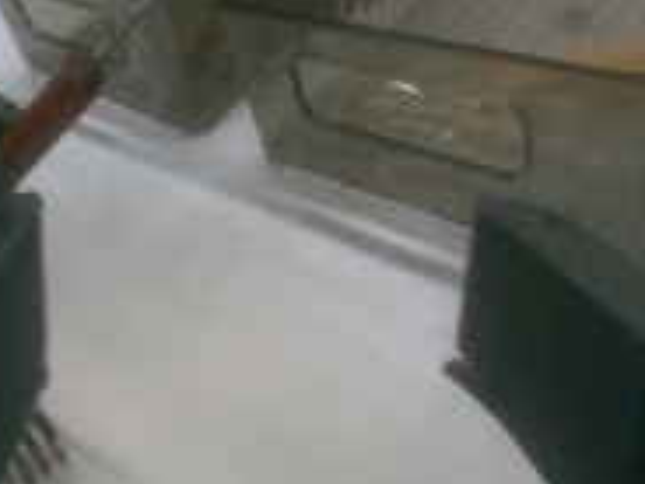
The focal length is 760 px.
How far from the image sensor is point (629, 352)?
0.077 m

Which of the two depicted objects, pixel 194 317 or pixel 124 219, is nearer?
pixel 194 317

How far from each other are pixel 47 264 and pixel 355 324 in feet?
0.431

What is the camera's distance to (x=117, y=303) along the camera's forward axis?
278 mm

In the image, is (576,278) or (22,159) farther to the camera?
(22,159)

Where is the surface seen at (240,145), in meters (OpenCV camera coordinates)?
(-0.036, -0.042, 0.329)

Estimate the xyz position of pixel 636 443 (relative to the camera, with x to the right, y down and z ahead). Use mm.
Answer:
(28, 19, 78)

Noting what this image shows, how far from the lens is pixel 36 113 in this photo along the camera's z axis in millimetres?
172

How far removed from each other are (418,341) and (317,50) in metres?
0.098

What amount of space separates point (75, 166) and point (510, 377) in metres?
0.284

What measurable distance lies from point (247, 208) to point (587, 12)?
0.172 m

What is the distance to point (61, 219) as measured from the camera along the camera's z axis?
0.318 metres

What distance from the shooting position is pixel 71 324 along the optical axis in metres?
0.274

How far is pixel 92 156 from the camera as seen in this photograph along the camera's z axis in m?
0.344

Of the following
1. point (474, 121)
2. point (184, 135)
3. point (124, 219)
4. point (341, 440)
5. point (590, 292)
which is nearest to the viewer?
point (590, 292)

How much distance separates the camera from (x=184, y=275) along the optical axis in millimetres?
283

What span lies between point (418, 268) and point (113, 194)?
0.137 meters

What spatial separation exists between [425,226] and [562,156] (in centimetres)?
6.5

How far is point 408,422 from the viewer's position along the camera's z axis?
0.228m

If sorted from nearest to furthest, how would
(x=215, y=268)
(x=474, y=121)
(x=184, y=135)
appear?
(x=474, y=121) → (x=215, y=268) → (x=184, y=135)

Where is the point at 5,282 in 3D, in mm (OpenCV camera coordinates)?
(-33, 4, 75)

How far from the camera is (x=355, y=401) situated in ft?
0.771

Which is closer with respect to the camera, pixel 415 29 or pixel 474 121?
pixel 474 121
